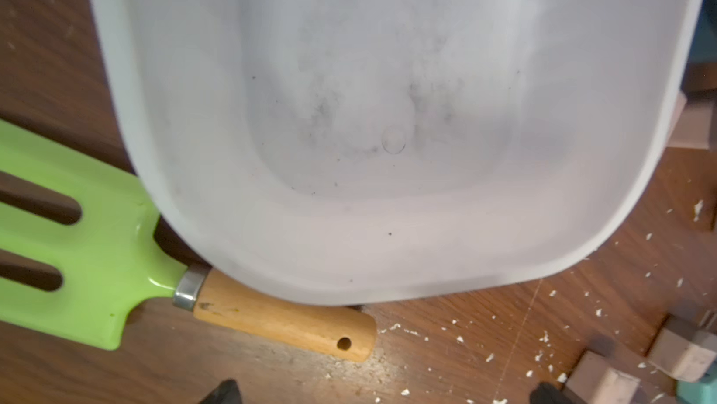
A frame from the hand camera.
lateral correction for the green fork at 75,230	111 millimetres to the left
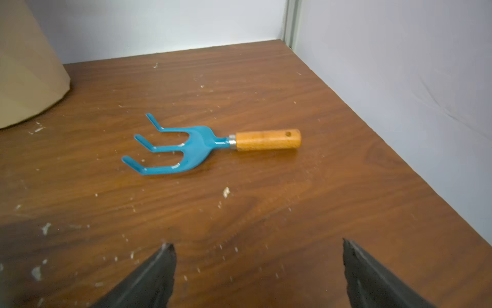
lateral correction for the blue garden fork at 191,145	76 millimetres to the left
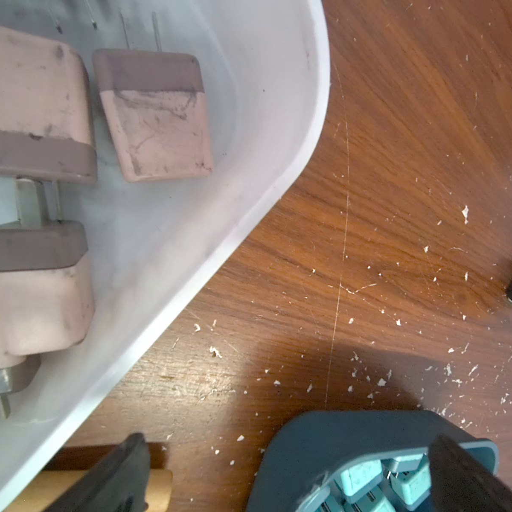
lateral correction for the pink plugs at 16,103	94 millimetres to the left
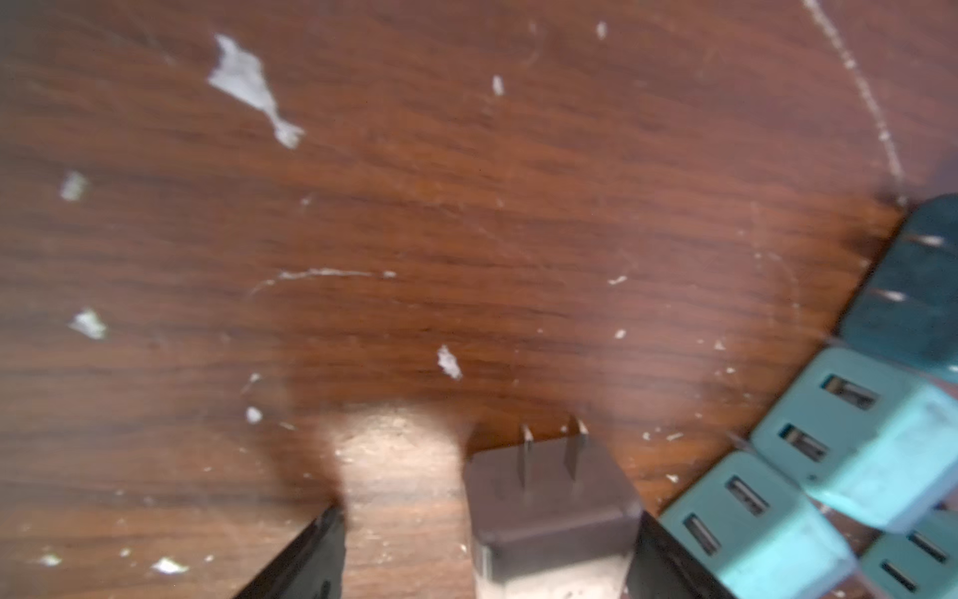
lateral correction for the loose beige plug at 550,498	17 millimetres to the right
